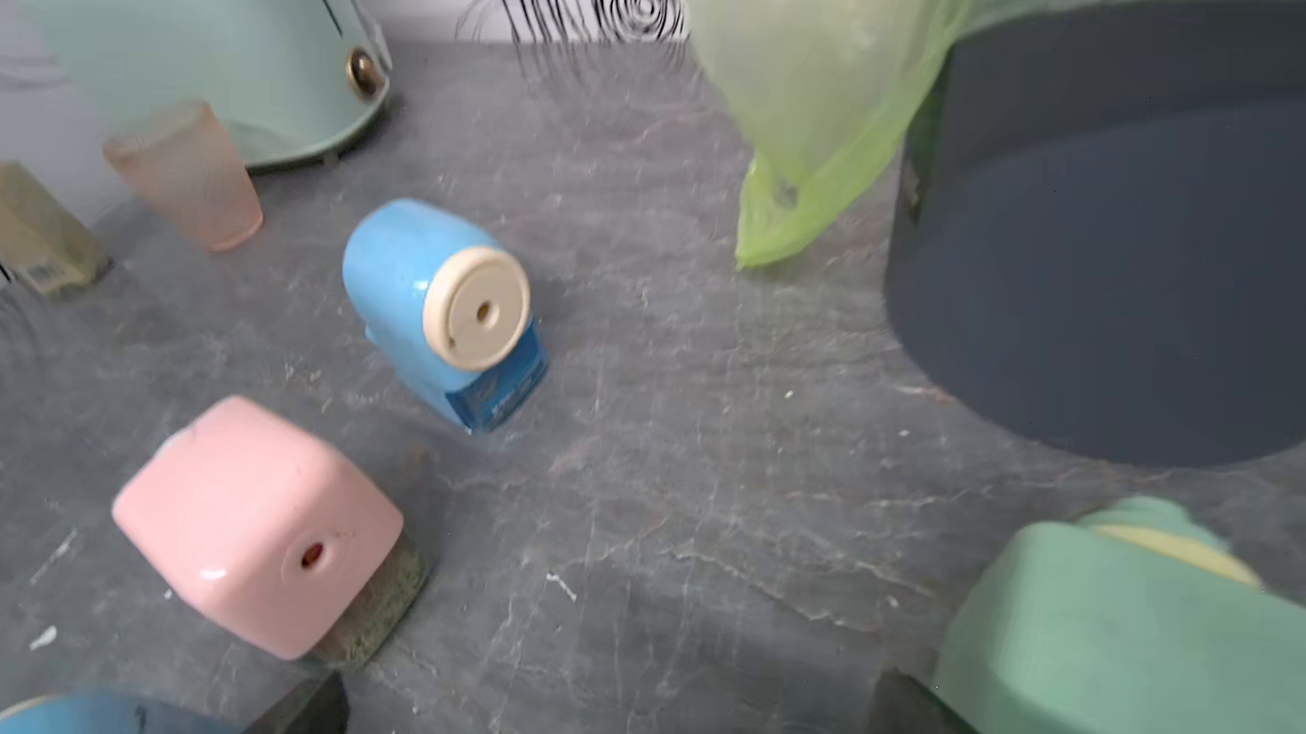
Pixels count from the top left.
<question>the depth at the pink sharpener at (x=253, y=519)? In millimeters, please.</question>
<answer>roughly 158 mm</answer>
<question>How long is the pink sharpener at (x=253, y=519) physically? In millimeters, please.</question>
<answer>roughly 79 mm</answer>
